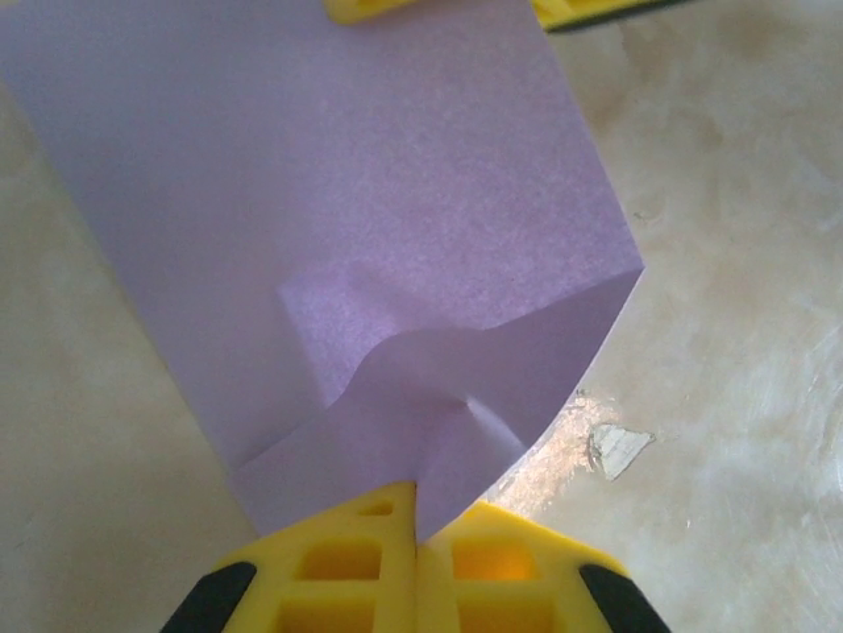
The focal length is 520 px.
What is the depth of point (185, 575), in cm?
10.4
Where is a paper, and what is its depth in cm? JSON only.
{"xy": [361, 231], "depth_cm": 12.3}
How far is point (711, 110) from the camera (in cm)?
14.7
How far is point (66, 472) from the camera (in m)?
0.102
